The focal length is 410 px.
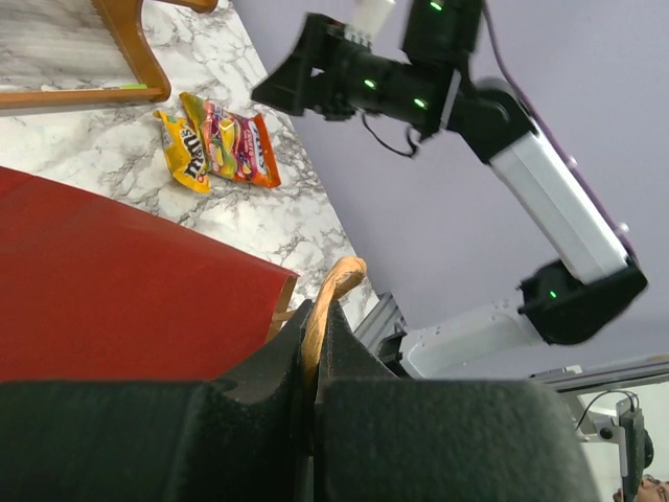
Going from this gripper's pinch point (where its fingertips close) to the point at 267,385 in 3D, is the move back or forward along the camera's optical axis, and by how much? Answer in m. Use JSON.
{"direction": "back", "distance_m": 0.076}

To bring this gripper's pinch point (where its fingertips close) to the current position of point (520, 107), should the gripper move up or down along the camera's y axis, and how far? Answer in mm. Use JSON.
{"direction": "up", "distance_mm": 154}

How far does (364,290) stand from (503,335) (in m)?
0.397

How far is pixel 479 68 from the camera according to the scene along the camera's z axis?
0.724m

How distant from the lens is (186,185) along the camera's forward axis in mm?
540

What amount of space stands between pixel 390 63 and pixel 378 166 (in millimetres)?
463

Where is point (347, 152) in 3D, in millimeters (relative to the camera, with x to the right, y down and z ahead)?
(20, -224, 880)

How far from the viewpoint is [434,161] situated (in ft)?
2.667

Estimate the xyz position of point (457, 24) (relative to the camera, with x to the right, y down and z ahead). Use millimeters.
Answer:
(103, -201, 353)

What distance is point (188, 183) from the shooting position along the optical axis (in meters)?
0.543

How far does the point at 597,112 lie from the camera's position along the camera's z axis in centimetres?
67.6

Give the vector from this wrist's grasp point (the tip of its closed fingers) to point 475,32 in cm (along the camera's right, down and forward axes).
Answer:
(12.8, -21.5, 20.8)

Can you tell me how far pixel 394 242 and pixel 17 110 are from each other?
0.675 m

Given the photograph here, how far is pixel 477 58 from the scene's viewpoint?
720mm

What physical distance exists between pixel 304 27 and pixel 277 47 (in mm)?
535

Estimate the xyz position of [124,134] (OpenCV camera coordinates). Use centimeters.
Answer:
(-27.2, -15.5, 51.7)

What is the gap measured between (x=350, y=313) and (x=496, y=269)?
309mm

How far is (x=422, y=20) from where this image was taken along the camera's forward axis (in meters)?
0.359

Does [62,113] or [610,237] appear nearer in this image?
[610,237]

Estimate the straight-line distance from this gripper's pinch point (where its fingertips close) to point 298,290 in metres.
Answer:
0.552

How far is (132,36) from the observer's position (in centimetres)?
54.2

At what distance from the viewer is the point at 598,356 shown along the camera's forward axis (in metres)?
0.801

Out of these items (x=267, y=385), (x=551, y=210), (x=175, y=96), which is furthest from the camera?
(x=175, y=96)

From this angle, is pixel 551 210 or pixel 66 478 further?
pixel 551 210

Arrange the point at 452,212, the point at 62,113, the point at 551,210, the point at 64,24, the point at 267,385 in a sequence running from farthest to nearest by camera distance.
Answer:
the point at 452,212
the point at 64,24
the point at 62,113
the point at 551,210
the point at 267,385

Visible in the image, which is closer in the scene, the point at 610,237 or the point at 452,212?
the point at 610,237

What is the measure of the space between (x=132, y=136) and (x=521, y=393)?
0.591 m
